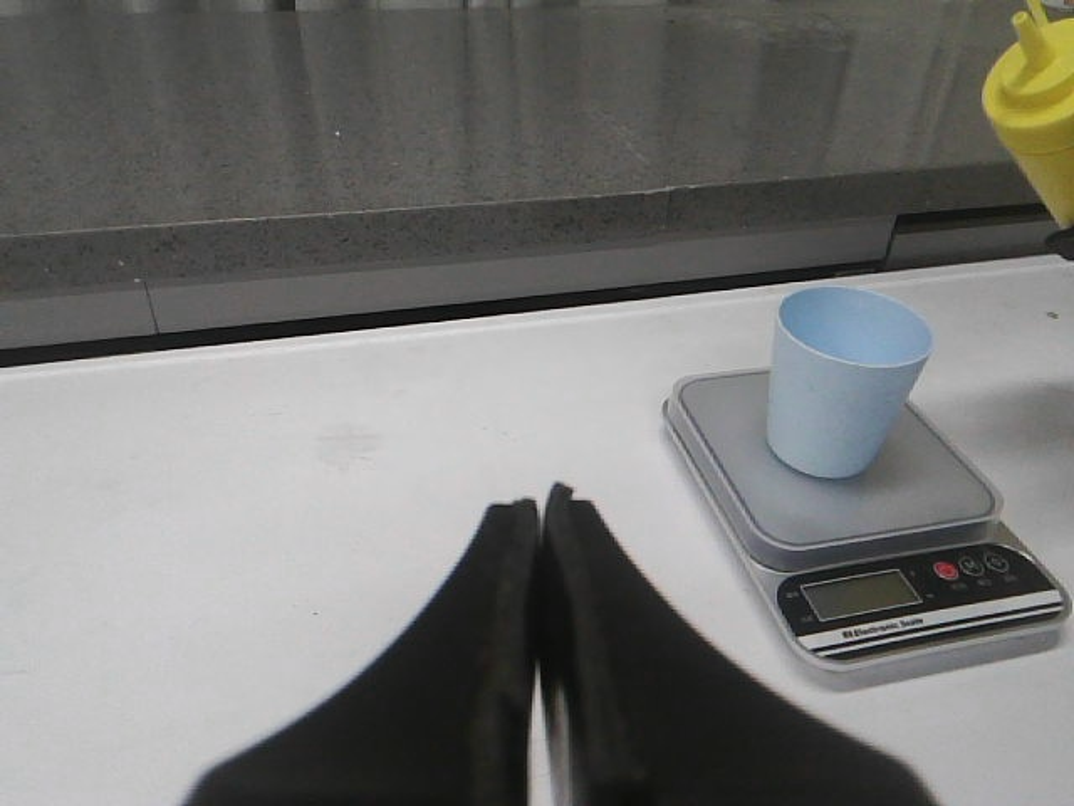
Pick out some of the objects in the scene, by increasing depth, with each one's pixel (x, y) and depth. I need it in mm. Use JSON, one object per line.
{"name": "light blue cup", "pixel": [846, 361], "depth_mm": 386}
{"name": "digital kitchen scale", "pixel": [908, 556], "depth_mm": 419}

